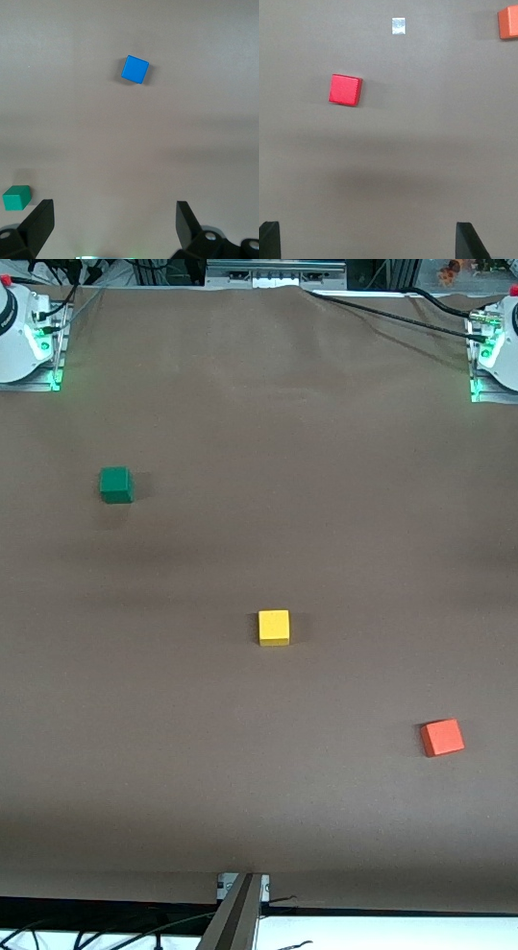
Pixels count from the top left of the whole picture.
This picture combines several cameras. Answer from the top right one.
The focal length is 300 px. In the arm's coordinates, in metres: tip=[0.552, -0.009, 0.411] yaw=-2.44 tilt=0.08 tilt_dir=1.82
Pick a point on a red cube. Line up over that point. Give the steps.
Red cube: pixel (345, 89)
Spot straight below the gripper: (390, 114)
Error right in the picture: about -0.077 m
Error up in the picture: about 0.052 m
Picture right, in the arm's axes = (cos(yaw), sin(yaw)) = (cos(-2.44), sin(-2.44)) = (-0.764, -0.645)
Picture up, in the arm's axes = (-sin(yaw), cos(yaw)) = (0.645, -0.764)
Move = error right * picture right + error up * picture up = -0.077 * (-0.764, -0.645) + 0.052 * (0.645, -0.764) = (0.092, 0.010) m
New position = tip + move = (0.552, -0.009) + (0.092, 0.010) = (0.644, 0.001) m
Distance to move = sqrt(0.092^2 + 0.010^2) = 0.093 m
Lined up before the move (within 0.02 m)? 0.093 >= 0.02, so no
